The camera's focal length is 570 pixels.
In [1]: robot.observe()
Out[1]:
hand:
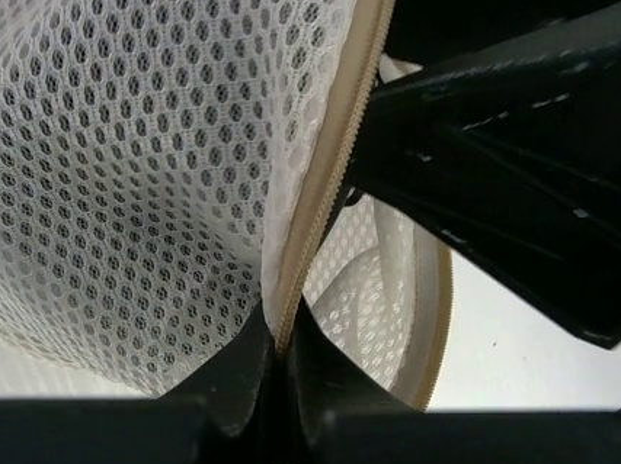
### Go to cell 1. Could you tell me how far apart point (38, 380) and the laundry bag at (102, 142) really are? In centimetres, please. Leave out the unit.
11.3

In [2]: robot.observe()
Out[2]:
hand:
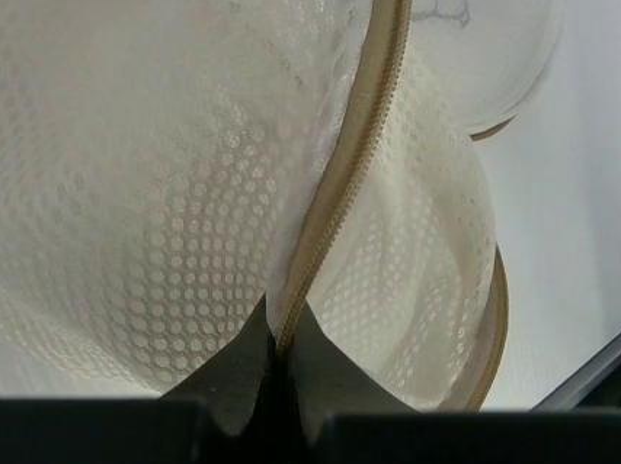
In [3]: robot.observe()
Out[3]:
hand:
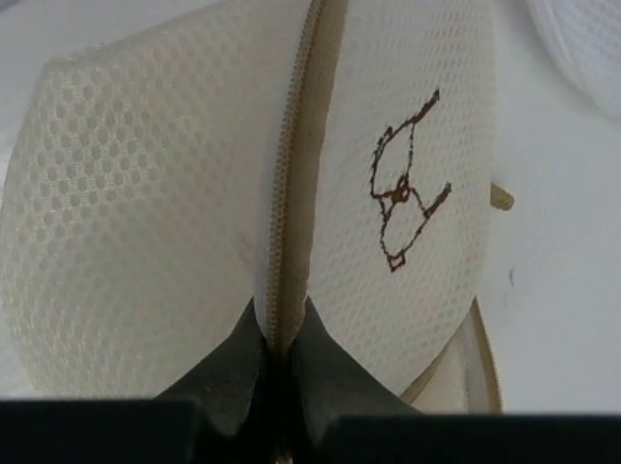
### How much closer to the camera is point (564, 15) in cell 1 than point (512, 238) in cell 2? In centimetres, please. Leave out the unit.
16.0

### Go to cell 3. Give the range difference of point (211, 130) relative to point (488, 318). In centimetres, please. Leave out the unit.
-6.2

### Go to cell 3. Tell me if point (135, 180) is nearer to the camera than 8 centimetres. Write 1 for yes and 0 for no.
0

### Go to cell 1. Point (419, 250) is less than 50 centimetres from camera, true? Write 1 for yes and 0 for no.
1

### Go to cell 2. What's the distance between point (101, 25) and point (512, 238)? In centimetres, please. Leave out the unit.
23.6

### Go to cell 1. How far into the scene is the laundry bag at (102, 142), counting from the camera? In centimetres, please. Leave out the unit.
12.6

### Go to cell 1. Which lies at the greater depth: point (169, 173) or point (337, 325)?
point (337, 325)

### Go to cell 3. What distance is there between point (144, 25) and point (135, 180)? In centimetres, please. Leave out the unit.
5.1

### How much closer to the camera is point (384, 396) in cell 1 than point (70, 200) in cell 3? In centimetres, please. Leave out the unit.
8.6

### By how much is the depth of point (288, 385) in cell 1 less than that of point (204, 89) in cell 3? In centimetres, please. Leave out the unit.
9.2

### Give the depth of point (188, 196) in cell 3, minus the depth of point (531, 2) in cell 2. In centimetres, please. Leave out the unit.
-10.7

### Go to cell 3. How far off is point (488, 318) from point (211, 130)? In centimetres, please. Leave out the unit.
14.2

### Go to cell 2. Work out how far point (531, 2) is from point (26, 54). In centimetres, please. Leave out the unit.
24.2

